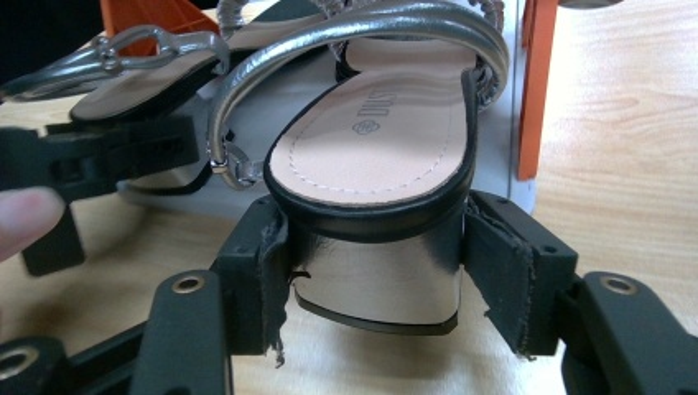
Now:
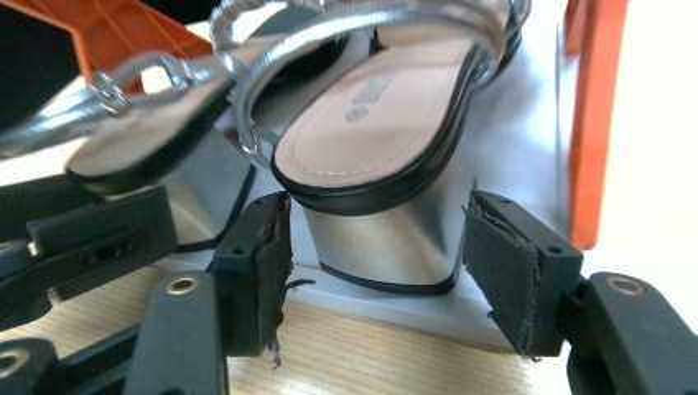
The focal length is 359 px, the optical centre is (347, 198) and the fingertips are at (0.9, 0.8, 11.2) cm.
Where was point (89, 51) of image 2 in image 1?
[113, 14]
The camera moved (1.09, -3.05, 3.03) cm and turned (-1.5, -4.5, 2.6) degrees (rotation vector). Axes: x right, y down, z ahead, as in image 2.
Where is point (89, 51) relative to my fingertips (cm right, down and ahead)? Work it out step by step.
Match in image 1: (113, 14)
Lens distortion: small
With the camera's turn undone = (113, 14) rotated by (1.5, 4.5, -2.6) degrees = (141, 21)
Shift in x = 141 − 89 = 52 px
Pixels from centre = 141 − 347 = -206 px
Depth = (focal length × move right − pixels from centre × move ahead) ÷ shift = (359 × 1.09 − (-206) × 3.03) ÷ 52 = (391.31 − (-624.18)) ÷ 52 = 1015.49 ÷ 52 = 19.5 cm
Right of the camera ≈ -14.2 cm
Down from the camera ≈ -8.1 cm
From the fingertips = (right, down, depth) − fingertips = (-14.2, -8.1, 19.5) − (0.9, 0.8, 11.2) = (-15.1, -8.9, 8.3) cm
Between the fingers? no
